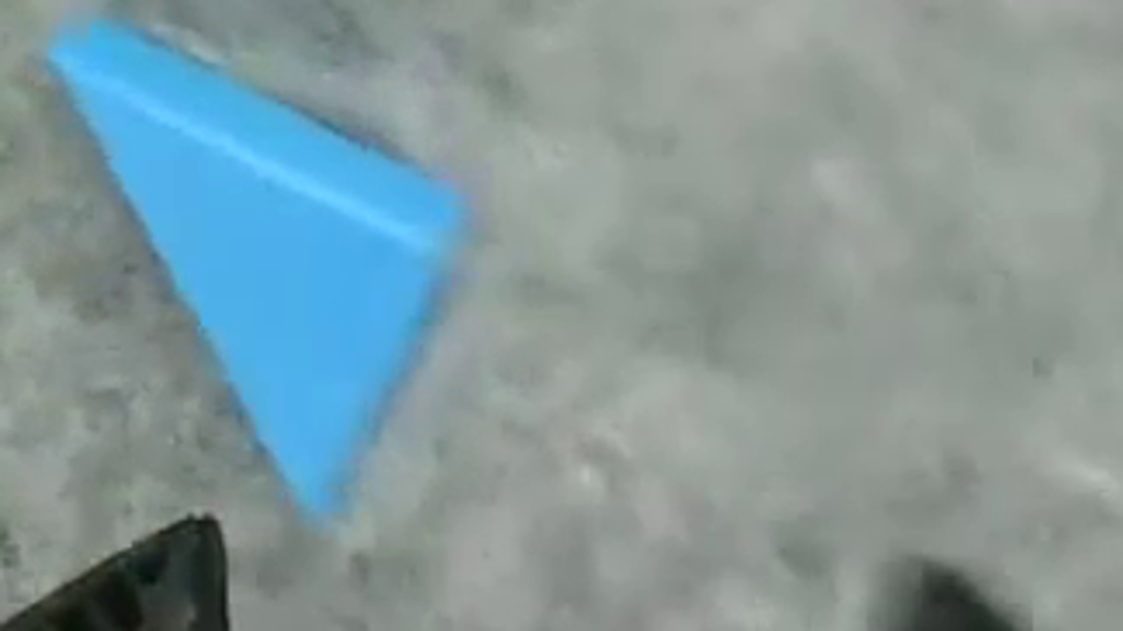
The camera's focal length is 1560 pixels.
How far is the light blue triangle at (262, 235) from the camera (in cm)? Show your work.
Real size: about 2.2 cm
Edges: (173, 286), (397, 160)
Size in the image = sqrt((397 - 173)^2 + (286 - 160)^2) = 257 px
Depth = focal length * real size / size in the image = 1560 * 2.2 / 257 = 13.4 cm
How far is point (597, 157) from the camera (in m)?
0.133
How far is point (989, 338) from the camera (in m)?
0.140
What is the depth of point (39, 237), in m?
0.136
